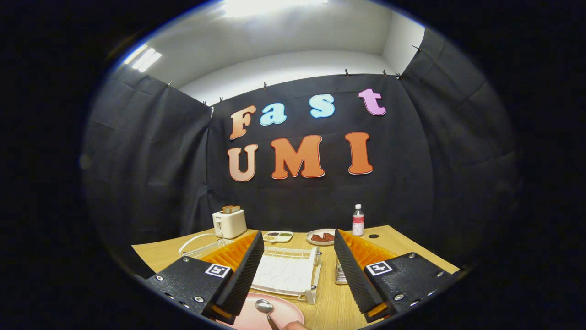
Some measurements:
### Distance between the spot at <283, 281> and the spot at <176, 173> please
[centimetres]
104.2 centimetres

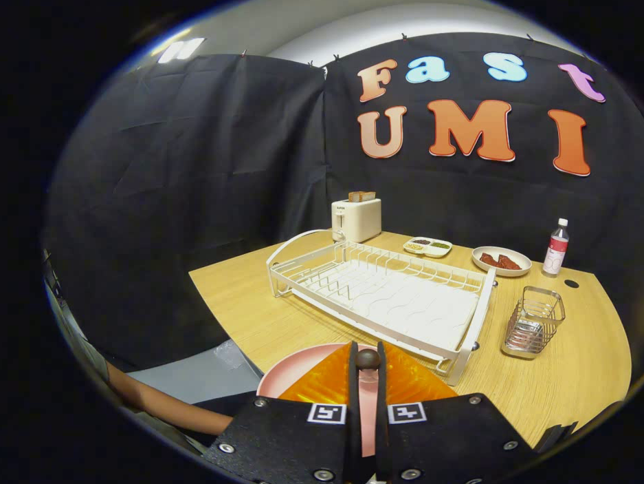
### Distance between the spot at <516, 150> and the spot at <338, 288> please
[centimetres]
76.8 centimetres

